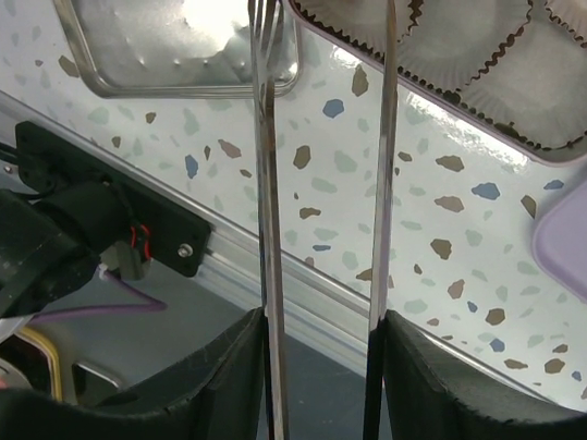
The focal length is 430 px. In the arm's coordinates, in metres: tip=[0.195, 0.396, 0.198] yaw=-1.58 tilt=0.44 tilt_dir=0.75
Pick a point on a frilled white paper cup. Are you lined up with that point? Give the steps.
Frilled white paper cup: pixel (461, 45)
Going straight down, the gripper lands at: (408, 157)
Gap right in the picture ≈ 0.026 m
Gap up in the picture ≈ 0.073 m
Picture right, in the arm's axes = (cos(yaw), sin(yaw)) = (cos(-1.58), sin(-1.58)) = (-0.009, -1.000)
Picture up, in the arm's axes = (-sin(yaw), cos(yaw)) = (1.000, -0.009)
Move = gap right × picture right + gap up × picture up = 0.026 × (-0.009, -1.000) + 0.073 × (1.000, -0.009) = (0.073, -0.027) m
New position = tip + move = (0.195, 0.396) + (0.073, -0.027) = (0.268, 0.369) m
Length of the move = √(0.073² + (-0.027)²) = 0.078 m
Lined up (within 0.02 m)? 0.078 ≥ 0.02, so no
